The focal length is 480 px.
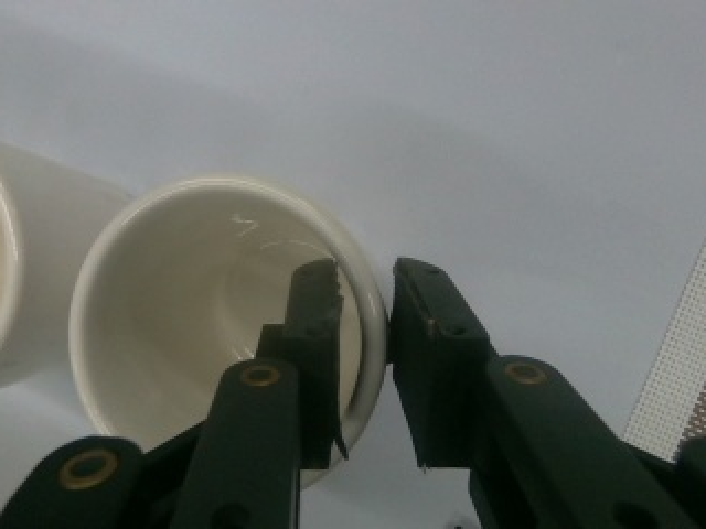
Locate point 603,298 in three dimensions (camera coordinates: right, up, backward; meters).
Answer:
(0.075, -0.010, -0.149)

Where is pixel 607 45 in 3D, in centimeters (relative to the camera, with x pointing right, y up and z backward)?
(7.6, 6.6, -14.9)

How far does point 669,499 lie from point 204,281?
11.7cm

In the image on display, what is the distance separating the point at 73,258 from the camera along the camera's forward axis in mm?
109

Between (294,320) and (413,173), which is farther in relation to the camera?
(413,173)

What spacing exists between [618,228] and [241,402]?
131 mm

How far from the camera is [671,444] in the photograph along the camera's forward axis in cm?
14.7

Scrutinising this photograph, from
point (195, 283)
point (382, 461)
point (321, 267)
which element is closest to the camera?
point (321, 267)

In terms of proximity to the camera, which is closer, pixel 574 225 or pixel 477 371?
pixel 477 371

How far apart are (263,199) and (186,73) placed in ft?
0.320

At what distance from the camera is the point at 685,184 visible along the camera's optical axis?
14.7cm

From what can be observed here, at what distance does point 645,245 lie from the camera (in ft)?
0.485

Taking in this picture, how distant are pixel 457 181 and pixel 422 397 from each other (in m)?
0.091

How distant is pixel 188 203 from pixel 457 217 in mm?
87

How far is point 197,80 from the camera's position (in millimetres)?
160

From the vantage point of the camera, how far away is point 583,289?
149 mm

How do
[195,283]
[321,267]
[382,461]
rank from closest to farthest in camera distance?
[321,267] → [195,283] → [382,461]

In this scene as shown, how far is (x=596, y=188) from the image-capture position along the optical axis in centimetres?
14.9

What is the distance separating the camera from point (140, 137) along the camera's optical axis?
161 mm

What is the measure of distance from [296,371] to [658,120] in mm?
139

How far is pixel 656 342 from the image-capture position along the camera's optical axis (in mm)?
147

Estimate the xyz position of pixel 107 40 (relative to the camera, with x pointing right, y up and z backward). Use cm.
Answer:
(-8.7, 7.9, -16.3)

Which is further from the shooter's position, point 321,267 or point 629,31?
point 629,31
